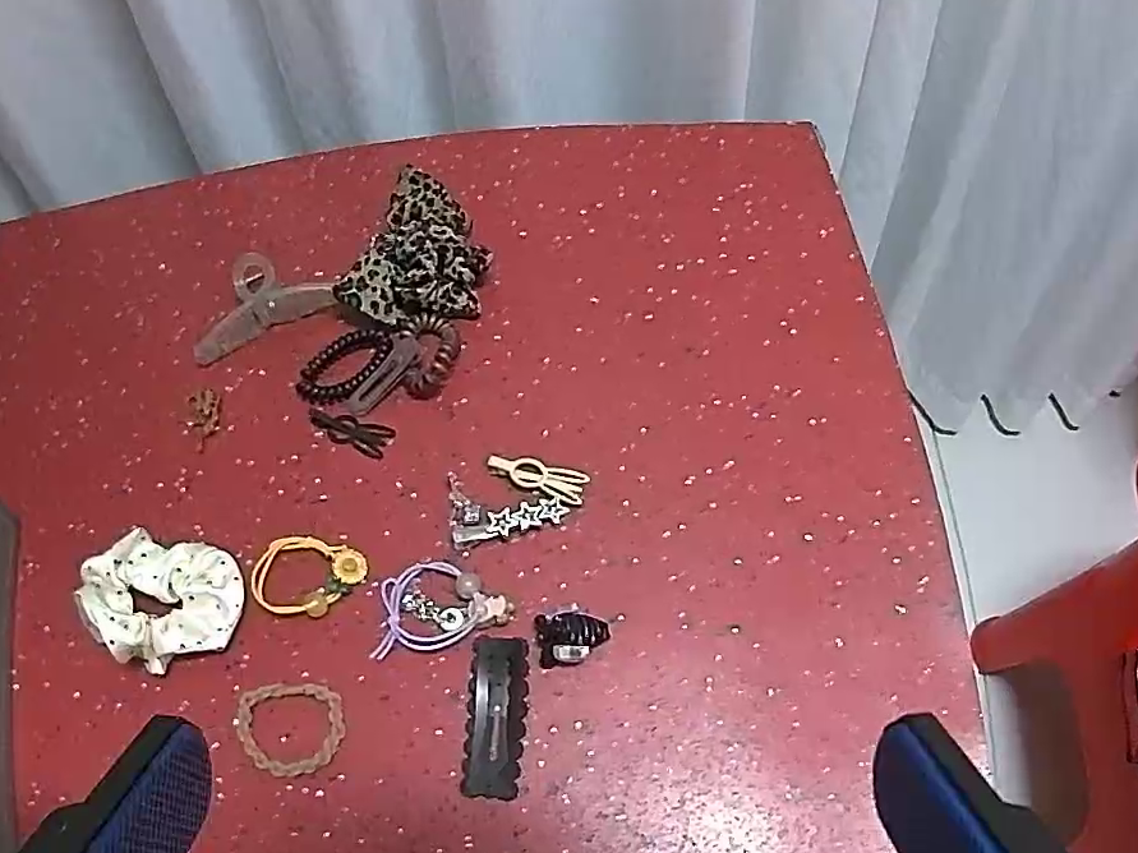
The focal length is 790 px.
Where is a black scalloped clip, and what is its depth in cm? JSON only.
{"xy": [498, 686], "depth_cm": 38.4}
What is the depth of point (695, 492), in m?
0.435
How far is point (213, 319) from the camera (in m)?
0.522
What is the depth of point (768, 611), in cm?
40.1
